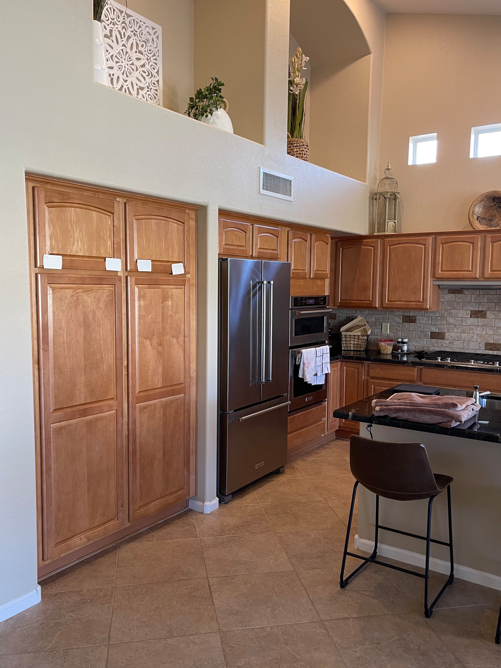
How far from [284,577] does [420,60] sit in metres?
5.12

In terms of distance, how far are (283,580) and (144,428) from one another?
1227mm

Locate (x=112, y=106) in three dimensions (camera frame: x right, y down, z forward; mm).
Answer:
(-732, -1206, 2885)

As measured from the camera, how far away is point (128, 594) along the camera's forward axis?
2762 millimetres

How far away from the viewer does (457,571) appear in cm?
291

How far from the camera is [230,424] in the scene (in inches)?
151

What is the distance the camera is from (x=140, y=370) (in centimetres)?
330

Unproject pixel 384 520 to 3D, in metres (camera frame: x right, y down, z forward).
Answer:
(0.80, 1.11, 3.13)

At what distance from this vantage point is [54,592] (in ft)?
9.09

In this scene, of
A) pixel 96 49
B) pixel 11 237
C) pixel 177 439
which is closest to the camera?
pixel 11 237

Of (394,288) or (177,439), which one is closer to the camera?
(177,439)

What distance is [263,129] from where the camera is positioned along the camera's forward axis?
13.2ft

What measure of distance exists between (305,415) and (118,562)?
94.1 inches

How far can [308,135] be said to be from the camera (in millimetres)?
5869

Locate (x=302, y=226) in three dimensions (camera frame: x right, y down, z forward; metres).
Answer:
(0.46, -0.95, 4.80)

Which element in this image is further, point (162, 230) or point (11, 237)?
point (162, 230)

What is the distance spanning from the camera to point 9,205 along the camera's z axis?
244 centimetres

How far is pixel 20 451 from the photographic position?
8.42 feet

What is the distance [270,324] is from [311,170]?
1.48 m

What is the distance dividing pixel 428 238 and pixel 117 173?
3426 millimetres

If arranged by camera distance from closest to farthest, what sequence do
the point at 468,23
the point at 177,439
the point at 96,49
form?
the point at 96,49
the point at 177,439
the point at 468,23

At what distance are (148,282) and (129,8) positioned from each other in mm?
2006
